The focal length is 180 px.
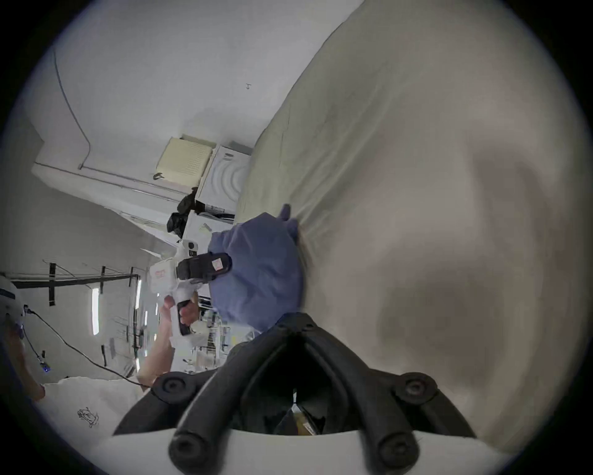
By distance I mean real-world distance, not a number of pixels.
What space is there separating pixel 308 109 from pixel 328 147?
21.2 cm

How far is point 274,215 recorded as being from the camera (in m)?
0.344

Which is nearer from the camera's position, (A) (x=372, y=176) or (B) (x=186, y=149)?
(A) (x=372, y=176)

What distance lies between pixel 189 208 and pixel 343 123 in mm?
1303

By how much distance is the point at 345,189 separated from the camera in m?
0.169

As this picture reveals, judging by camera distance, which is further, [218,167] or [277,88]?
[218,167]

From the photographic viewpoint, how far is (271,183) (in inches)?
16.83

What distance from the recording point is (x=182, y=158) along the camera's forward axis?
4.130 ft

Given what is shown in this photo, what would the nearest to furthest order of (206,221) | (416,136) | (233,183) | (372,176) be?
(416,136), (372,176), (206,221), (233,183)

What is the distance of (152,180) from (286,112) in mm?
2104

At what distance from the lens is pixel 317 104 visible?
291 mm

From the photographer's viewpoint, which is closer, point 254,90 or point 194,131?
point 254,90

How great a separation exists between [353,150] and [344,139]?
0.030m

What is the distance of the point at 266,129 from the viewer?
1.122m

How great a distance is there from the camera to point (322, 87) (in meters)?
0.293

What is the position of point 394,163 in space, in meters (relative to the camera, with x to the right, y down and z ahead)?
(0.077, -0.058, 0.117)

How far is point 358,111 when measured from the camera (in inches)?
6.57

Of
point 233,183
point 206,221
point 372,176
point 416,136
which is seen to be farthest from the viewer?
point 233,183

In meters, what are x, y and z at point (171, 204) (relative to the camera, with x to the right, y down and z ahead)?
(-1.553, -0.416, 1.796)

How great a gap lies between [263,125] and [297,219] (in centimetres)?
131.1

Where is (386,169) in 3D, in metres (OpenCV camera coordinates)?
(0.073, -0.055, 0.124)

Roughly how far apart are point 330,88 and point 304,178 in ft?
0.659

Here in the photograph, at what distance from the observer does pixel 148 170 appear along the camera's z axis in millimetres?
1635
